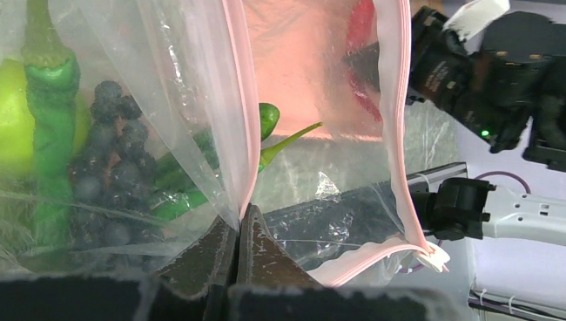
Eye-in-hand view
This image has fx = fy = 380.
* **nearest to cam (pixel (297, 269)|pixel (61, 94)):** pixel (297, 269)
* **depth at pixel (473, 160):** 33 inches
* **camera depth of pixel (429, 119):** 30 inches
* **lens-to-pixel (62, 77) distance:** 10 inches
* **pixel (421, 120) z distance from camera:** 29 inches
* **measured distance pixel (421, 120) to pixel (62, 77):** 25 inches
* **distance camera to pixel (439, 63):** 15 inches
